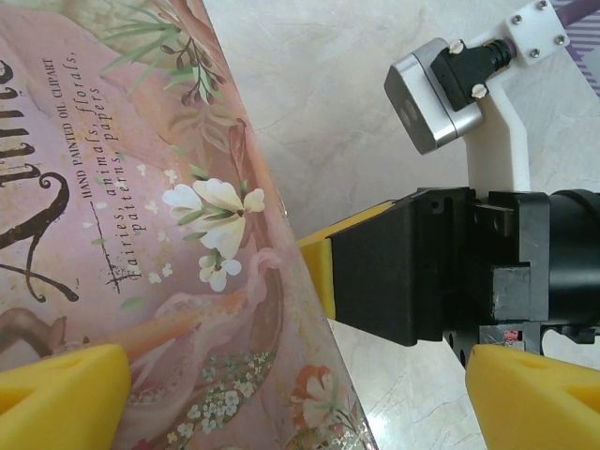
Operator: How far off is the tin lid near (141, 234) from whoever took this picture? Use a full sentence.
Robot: From the lens, the tin lid near (141, 234) is about 10.7 cm away.
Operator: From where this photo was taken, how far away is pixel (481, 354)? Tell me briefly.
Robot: The image puts pixel (481, 354) at a depth of 8.7 cm.
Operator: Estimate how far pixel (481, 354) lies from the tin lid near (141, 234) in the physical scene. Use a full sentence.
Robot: Going straight from the tin lid near (141, 234) to pixel (481, 354) covers 9.6 cm.
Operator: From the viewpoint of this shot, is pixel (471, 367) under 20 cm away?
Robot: Yep.
